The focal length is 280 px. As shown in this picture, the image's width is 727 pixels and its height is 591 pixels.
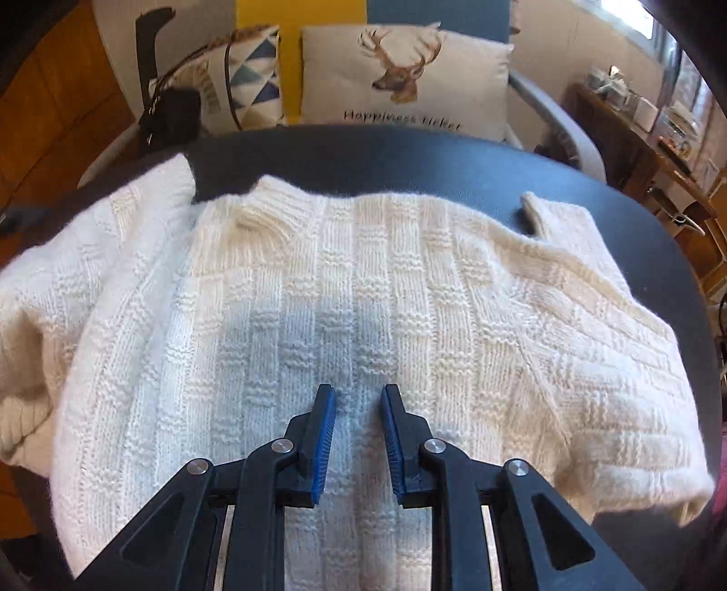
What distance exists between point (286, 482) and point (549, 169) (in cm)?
33.1

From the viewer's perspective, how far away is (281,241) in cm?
16.2

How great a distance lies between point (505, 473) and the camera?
6.5 cm

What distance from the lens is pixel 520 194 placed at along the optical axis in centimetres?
19.0

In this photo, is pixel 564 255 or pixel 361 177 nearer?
pixel 564 255

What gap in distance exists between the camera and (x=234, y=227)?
171mm

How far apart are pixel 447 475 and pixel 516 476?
0.070 feet

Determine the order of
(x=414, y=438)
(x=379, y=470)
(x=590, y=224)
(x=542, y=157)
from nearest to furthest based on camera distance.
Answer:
(x=414, y=438)
(x=379, y=470)
(x=590, y=224)
(x=542, y=157)

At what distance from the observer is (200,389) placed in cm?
12.5

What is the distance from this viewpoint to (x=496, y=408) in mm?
117

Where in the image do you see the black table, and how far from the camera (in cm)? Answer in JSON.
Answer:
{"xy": [500, 159], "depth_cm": 21.6}

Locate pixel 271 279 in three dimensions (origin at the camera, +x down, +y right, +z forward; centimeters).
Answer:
(-2.2, -4.9, 15.3)

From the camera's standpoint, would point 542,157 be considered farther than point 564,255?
Yes

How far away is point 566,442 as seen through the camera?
0.100 meters

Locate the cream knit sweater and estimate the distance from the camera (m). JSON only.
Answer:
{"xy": [364, 291], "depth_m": 0.146}

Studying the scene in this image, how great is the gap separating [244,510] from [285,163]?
259 mm

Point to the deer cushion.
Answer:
[405,77]

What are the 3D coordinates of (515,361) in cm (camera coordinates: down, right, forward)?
(2.1, 7.8, 12.2)

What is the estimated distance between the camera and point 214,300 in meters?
0.149

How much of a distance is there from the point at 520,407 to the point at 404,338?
0.068 metres
